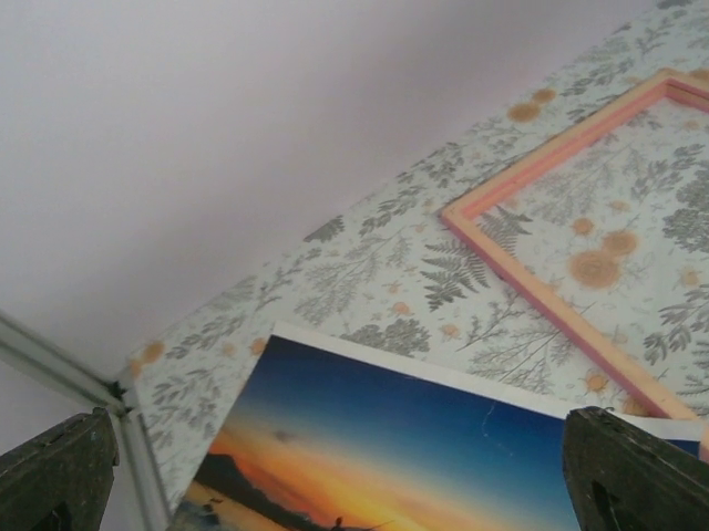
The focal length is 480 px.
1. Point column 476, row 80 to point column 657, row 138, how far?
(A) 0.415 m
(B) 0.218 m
B
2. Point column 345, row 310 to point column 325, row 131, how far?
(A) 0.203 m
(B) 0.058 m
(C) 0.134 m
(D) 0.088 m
A
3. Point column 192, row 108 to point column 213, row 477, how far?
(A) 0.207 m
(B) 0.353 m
B
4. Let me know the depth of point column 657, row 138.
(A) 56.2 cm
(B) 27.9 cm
A
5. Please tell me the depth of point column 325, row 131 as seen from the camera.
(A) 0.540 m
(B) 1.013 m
A
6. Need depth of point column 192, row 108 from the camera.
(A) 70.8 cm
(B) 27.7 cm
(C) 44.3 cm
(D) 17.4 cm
C
